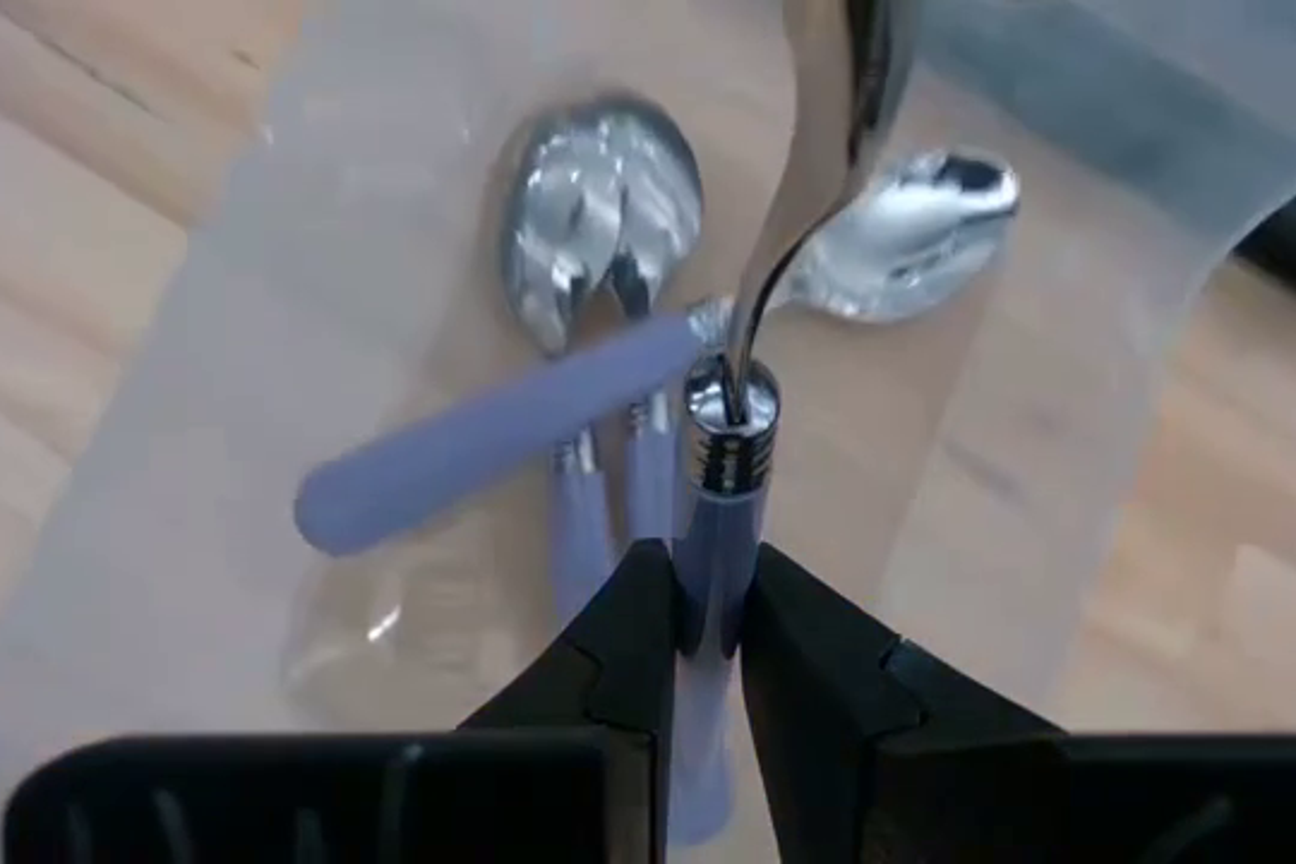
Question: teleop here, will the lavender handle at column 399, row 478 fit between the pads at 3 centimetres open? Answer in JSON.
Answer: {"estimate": true}

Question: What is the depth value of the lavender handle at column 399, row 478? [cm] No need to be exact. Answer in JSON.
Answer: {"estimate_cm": 15}

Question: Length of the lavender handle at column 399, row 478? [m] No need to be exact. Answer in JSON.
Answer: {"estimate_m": 0.09}

